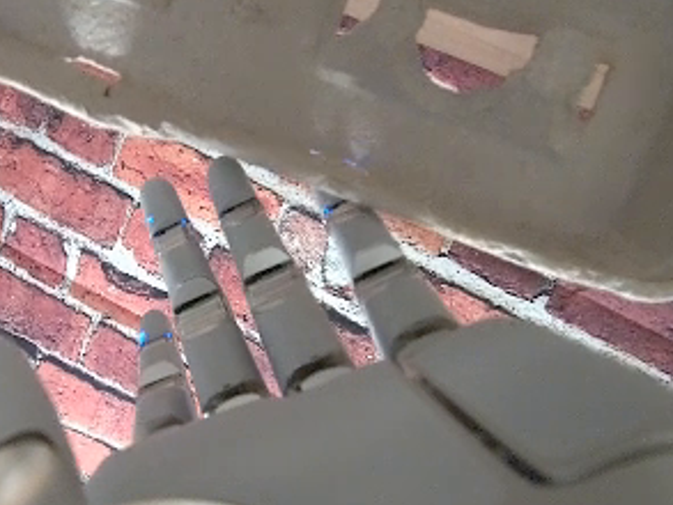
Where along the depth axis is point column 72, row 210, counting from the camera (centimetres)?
50.9cm from the camera.

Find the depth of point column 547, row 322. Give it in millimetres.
The depth is 554mm.

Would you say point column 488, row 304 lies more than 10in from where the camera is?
Yes.

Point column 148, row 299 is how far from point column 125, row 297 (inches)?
Around 1.0in.

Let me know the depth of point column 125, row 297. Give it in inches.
Maybe 20.8in.

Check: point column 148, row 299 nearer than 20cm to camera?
No.

